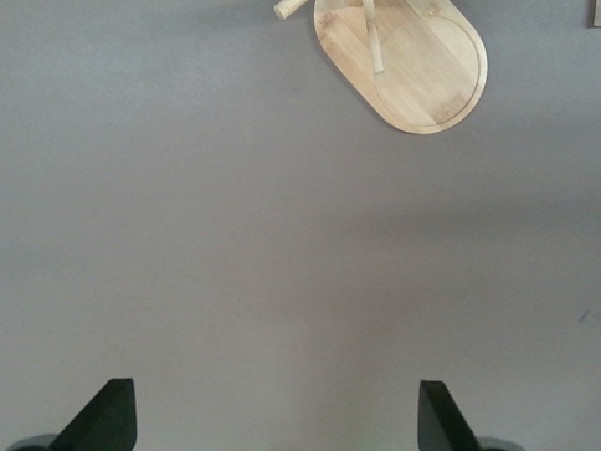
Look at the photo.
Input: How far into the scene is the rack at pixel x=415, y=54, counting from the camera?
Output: 21.1 inches
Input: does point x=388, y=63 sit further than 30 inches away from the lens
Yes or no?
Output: No
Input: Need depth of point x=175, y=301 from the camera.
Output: 24.8 inches
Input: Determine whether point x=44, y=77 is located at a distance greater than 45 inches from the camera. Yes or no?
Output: No
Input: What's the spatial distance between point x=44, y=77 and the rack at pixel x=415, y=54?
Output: 16.8 inches
